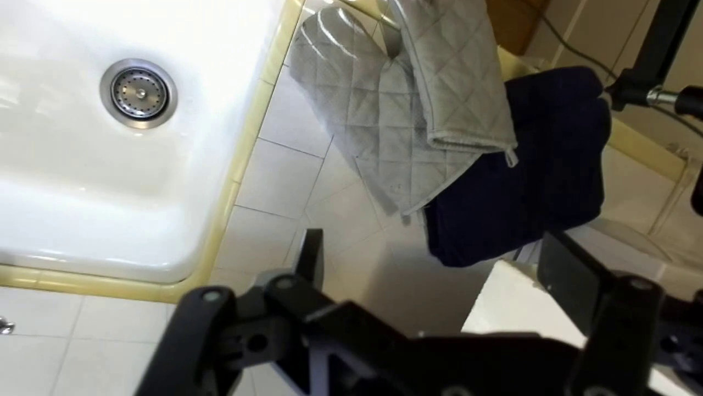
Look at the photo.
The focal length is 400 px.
the dark navy cloth at column 517, row 182 camera distance: 644 mm
the spot at column 295, row 94/the spot at column 663, row 99 closer to camera: The spot at column 663, row 99
the spot at column 566, row 284 depth estimate: 141 mm
direct distance the spot at column 566, row 284–the dark navy cloth at column 517, row 182: 540 mm
the spot at column 663, row 138 depth estimate: 969 mm
